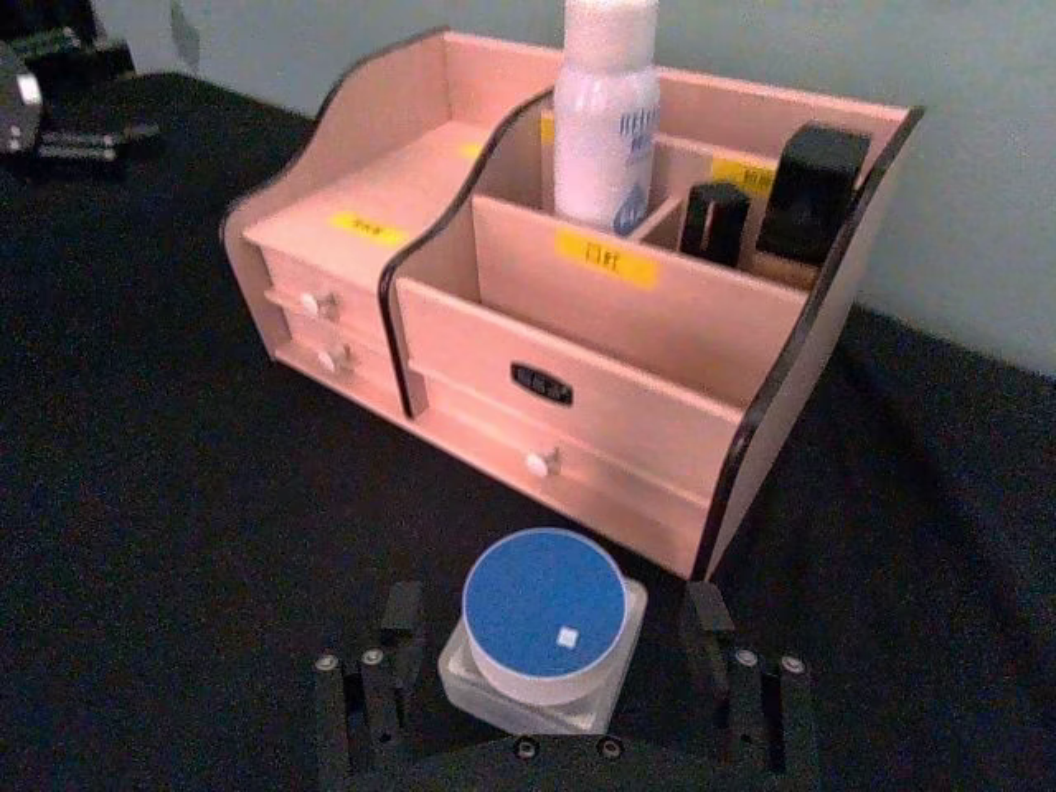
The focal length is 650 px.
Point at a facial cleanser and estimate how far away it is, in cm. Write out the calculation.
Position in the image: (604, 114)
Opposite edges: (554, 116), (656, 118)
Apparent size = √((656 − 554)² + (118 − 116)²) = 102 px
True size ≈ 4.2 cm
Distance = focal length × true size ÷ apparent size = 650 × 4.2 ÷ 102 = 26.8 cm
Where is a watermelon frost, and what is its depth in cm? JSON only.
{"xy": [546, 619], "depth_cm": 20.5}
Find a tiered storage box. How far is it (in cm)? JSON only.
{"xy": [629, 378], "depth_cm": 23.5}
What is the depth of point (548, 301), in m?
0.32
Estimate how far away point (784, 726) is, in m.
0.12
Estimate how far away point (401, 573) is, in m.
0.28
